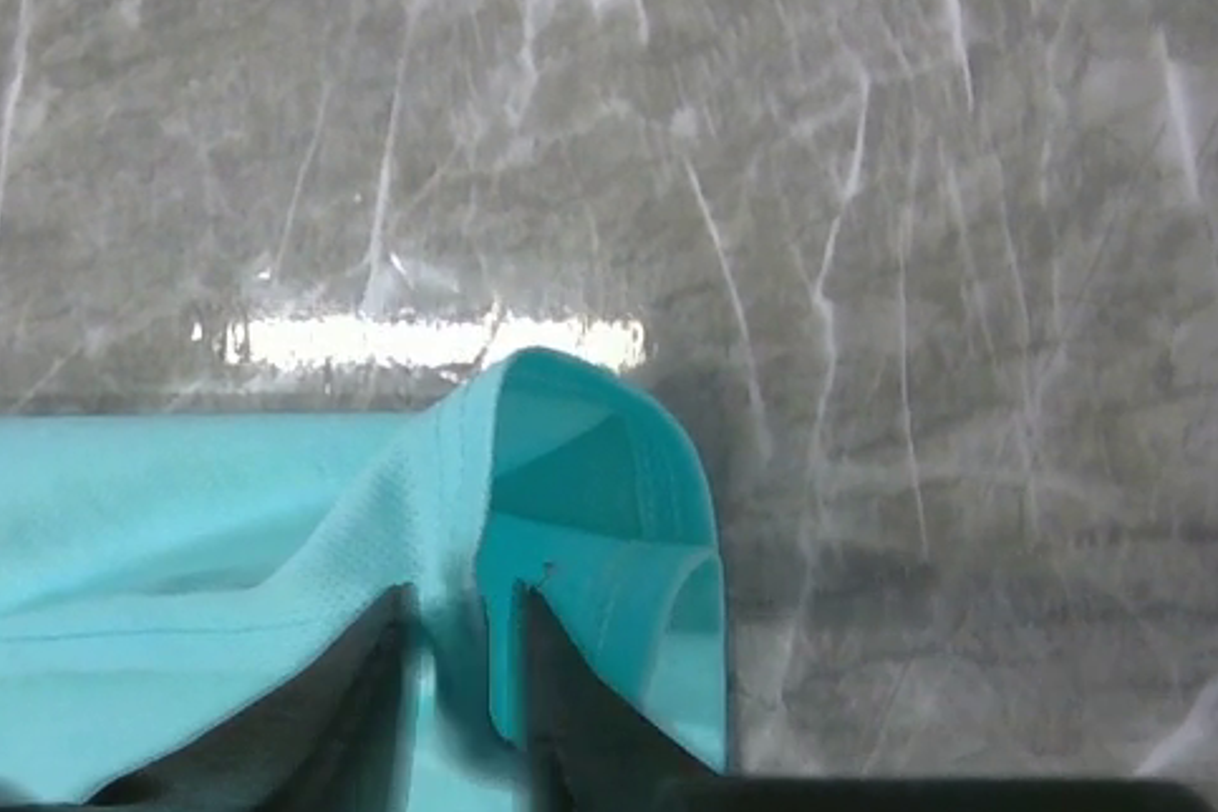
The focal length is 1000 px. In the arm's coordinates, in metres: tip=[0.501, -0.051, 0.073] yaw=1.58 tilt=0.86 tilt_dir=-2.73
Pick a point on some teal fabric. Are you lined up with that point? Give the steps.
Teal fabric: pixel (18, 601)
Going straight down, the gripper lands at: (461, 612)
Gap right in the picture: about -0.174 m
Gap up in the picture: about -0.026 m
Picture right, in the arm's axes = (cos(yaw), sin(yaw)) = (cos(1.58), sin(1.58)) = (-0.009, 1.000)
Picture up, in the arm's axes = (-sin(yaw), cos(yaw)) = (-1.000, -0.009)
Move = gap right * picture right + gap up * picture up = -0.174 * (-0.009, 1.000) + (-0.026) * (-1.000, -0.009) = (0.028, -0.174) m
Goal = tip + move = (0.501, -0.051) + (0.028, -0.174) = (0.529, -0.225) m
Distance to move = sqrt(0.028^2 + (-0.174)^2) = 0.176 m
Lined up (within 0.02 m)? 0.176 >= 0.02, so no
